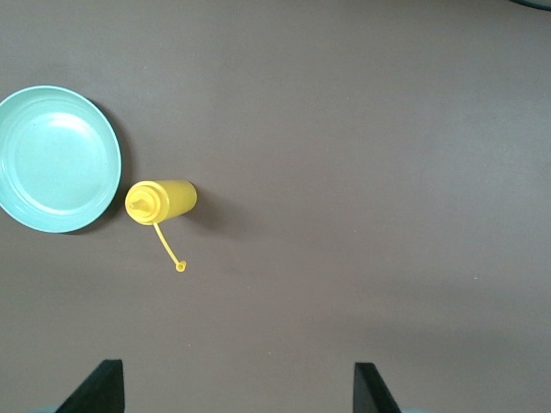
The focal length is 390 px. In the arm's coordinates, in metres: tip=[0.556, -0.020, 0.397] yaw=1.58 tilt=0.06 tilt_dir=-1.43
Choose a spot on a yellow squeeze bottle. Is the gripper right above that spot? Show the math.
Yellow squeeze bottle: at (154, 202)
Spot straight below the gripper: (273, 235)
Gap right in the image ≈ -0.120 m
Gap up in the image ≈ 0.055 m
Image right, in the arm's axes = (cos(yaw), sin(yaw)) = (cos(1.58), sin(1.58)) = (-0.009, 1.000)
Image up, in the arm's axes = (-sin(yaw), cos(yaw)) = (-1.000, -0.009)
Move = gap right * image right + gap up * image up = -0.120 * (-0.009, 1.000) + 0.055 * (-1.000, -0.009) = (-0.054, -0.120) m
New position = tip + move = (0.556, -0.020) + (-0.054, -0.120) = (0.502, -0.140) m
Distance to move = sqrt((-0.054)^2 + (-0.120)^2) = 0.132 m
Lined up (within 0.02 m)? 0.132 >= 0.02, so no
